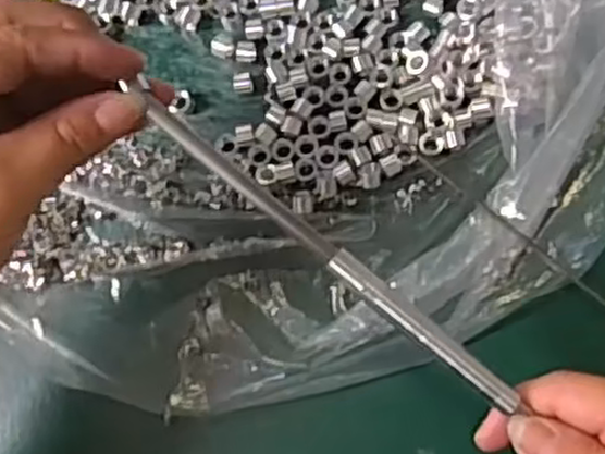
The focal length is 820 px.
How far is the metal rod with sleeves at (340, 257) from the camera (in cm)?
32.9
